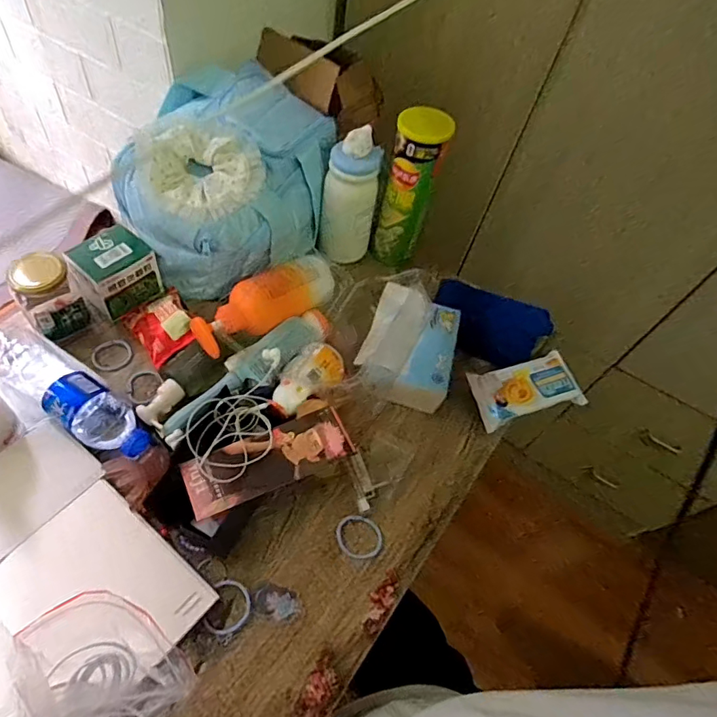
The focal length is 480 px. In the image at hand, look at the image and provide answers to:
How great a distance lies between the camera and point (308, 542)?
0.497 m

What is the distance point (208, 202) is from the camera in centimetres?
53.8

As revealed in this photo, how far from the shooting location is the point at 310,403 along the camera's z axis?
0.547 meters

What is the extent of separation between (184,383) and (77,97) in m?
0.590

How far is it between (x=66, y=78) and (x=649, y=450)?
1323 mm

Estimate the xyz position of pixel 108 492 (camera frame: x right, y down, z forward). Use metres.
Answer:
(-0.266, 0.142, 0.475)

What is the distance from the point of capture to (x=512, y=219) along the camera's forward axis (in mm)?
992

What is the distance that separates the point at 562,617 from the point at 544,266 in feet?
2.784

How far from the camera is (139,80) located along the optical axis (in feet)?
2.211

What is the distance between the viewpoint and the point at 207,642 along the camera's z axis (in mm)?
425

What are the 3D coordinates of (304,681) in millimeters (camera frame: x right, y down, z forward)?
(-51, 299, 424)

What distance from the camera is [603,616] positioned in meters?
1.255

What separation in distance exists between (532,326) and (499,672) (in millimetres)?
886

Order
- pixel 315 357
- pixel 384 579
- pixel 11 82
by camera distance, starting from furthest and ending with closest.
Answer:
pixel 11 82 > pixel 315 357 > pixel 384 579

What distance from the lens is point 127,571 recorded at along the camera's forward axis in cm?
43.8

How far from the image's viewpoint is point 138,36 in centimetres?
62.6

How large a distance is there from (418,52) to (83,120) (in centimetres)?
58.2

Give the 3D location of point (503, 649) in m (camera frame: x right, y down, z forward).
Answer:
(0.336, 0.693, 1.145)

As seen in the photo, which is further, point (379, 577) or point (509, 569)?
point (509, 569)

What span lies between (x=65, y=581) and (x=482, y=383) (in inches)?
20.11

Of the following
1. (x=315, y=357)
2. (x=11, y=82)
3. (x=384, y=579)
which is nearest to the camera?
(x=384, y=579)

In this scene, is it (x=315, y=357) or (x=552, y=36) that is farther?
(x=552, y=36)

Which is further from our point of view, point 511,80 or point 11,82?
point 11,82
